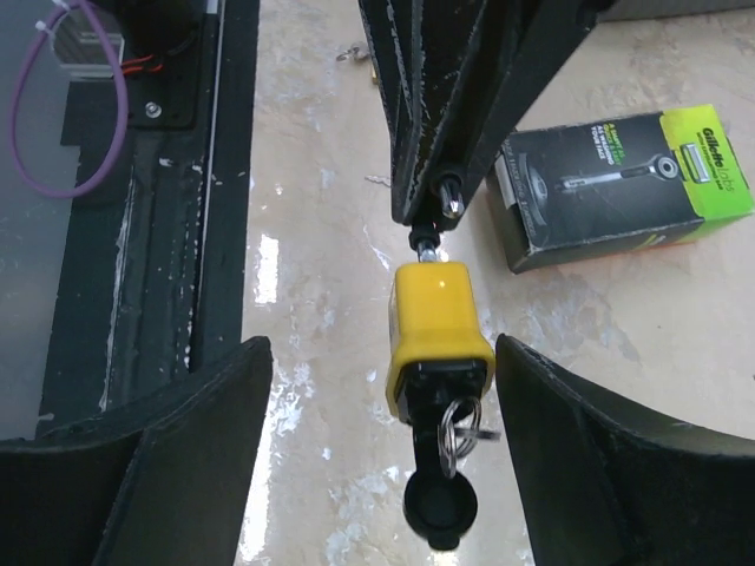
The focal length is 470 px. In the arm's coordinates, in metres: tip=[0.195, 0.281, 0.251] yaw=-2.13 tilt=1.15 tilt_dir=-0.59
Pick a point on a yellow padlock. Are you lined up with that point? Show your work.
Yellow padlock: at (433, 311)
Where the gripper would land if lowered vertically: (382, 345)
Offset right in the image ≈ 0.013 m
Offset up in the image ≈ 0.006 m
Image right, in the arm's axes = (cos(yaw), sin(yaw)) = (cos(-2.13), sin(-2.13)) = (-0.531, -0.848)
Image up, in the arm's axes = (-sin(yaw), cos(yaw)) = (0.848, -0.531)
Move = offset right × image right + offset up × image up = 0.013 × (-0.531, -0.848) + 0.006 × (0.848, -0.531) = (-0.002, -0.014) m
Goal = tip + move = (0.195, 0.281) + (-0.002, -0.014) = (0.193, 0.267) m
Distance to move = √((-0.002)² + (-0.014)²) = 0.014 m
Lined up (within 0.02 m)? 0.014 < 0.02, so yes
